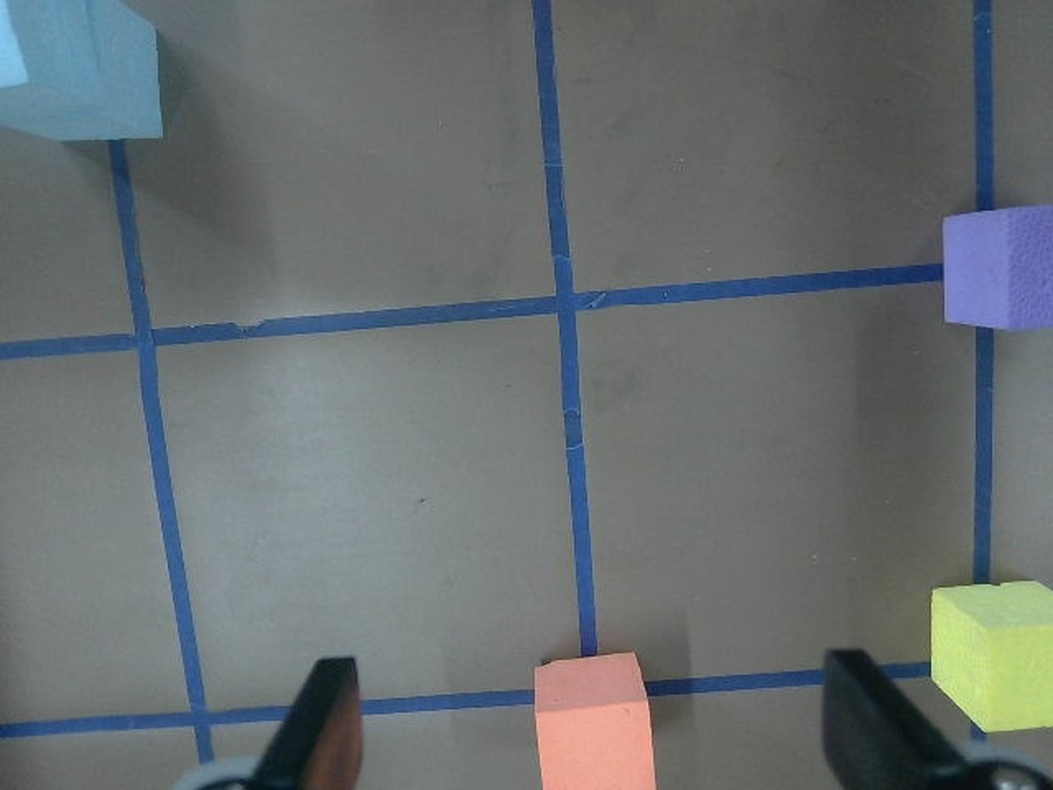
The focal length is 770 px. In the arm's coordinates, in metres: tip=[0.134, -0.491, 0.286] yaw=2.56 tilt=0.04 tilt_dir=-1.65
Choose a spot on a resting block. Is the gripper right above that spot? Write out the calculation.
Resting block: pixel (992, 632)
Where the gripper would land: (560, 454)
Gap right in the image ≈ 0.226 m
Gap up in the image ≈ -0.092 m
Image right, in the arm's axes = (cos(yaw), sin(yaw)) = (cos(2.56), sin(2.56)) = (-0.836, 0.549)
Image up, in the arm's axes = (-sin(yaw), cos(yaw)) = (-0.549, -0.836)
Move = gap right × image right + gap up × image up = 0.226 × (-0.836, 0.549) + (-0.092) × (-0.549, -0.836) = (-0.138, 0.201) m
Target = tip + move = (0.134, -0.491) + (-0.138, 0.201) = (-0.004, -0.290) m
Length of the move = √((-0.138)² + 0.201²) = 0.244 m
Lined up (within 0.02 m)? 0.244 ≥ 0.02, so no
